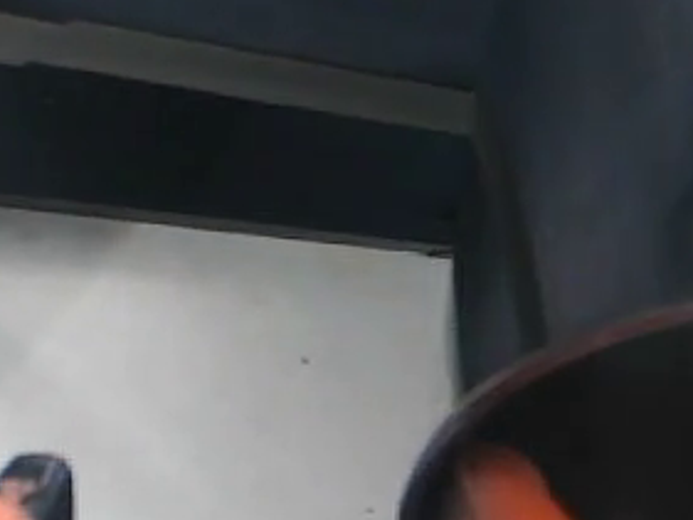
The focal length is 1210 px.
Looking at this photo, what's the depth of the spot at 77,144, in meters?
It's 0.321m away.
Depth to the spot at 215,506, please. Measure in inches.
I'd estimate 13.6in.
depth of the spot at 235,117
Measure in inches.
It's about 13.6in away.
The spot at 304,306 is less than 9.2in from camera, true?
no
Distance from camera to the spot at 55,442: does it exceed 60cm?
no
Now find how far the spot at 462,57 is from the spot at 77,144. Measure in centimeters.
I'd say 16.2cm.
